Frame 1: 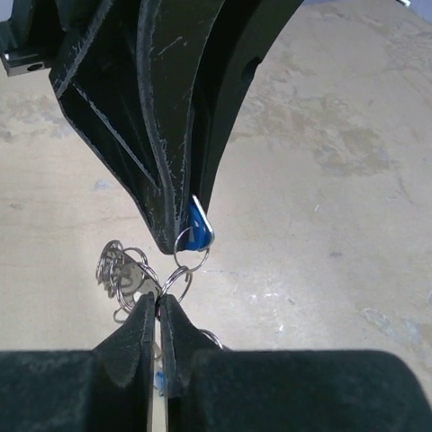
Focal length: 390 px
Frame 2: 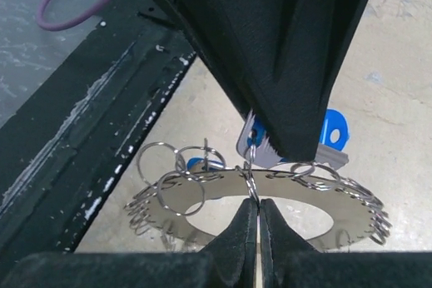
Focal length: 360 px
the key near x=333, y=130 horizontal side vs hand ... Right.
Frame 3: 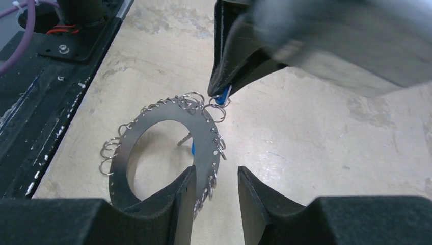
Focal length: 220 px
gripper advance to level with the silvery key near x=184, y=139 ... 101 mm.
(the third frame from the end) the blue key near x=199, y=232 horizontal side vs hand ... Right.
